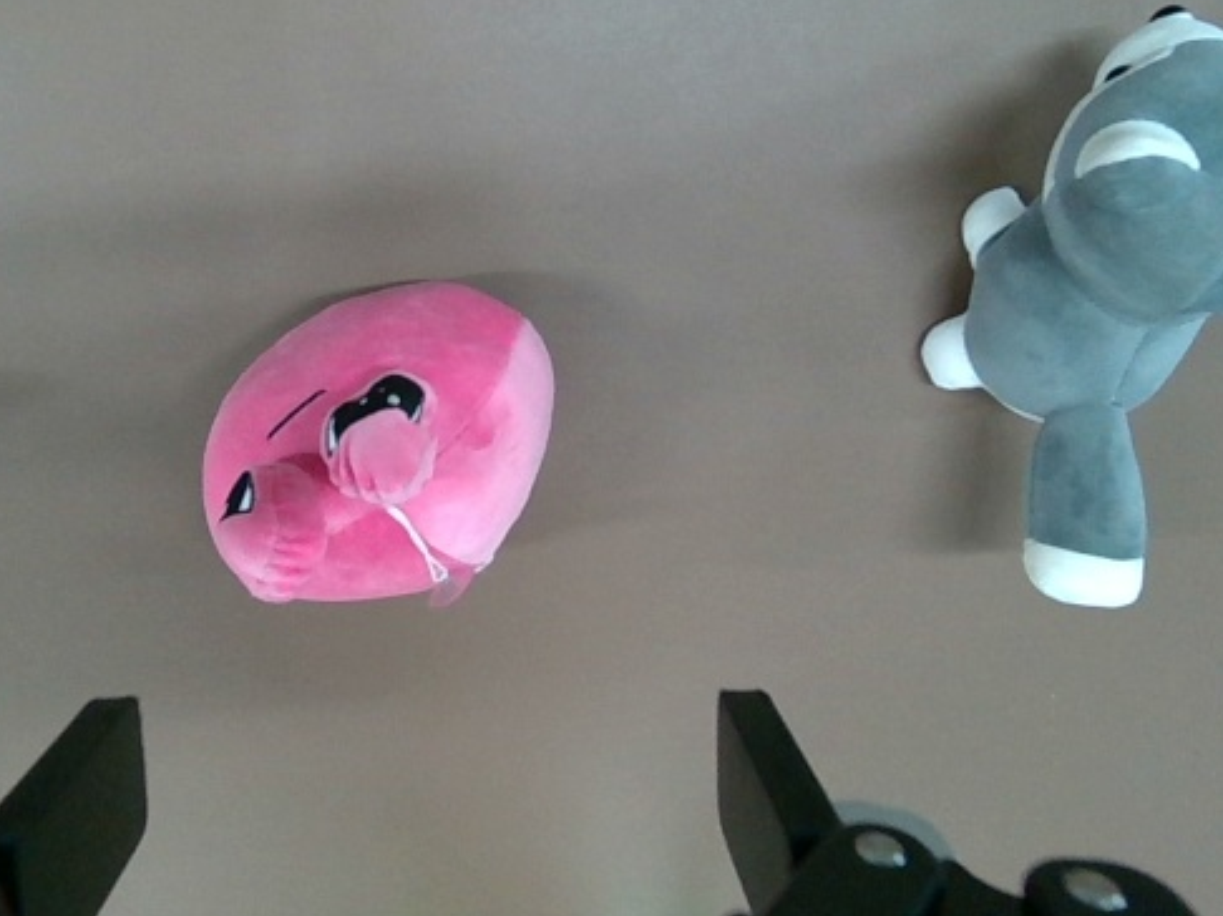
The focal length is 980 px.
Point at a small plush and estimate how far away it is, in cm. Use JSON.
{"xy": [376, 446], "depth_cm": 36.9}
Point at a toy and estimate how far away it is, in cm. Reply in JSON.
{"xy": [1158, 227], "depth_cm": 38.7}
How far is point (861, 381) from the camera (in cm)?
55.5
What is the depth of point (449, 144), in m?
0.53
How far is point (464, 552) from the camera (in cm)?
45.4
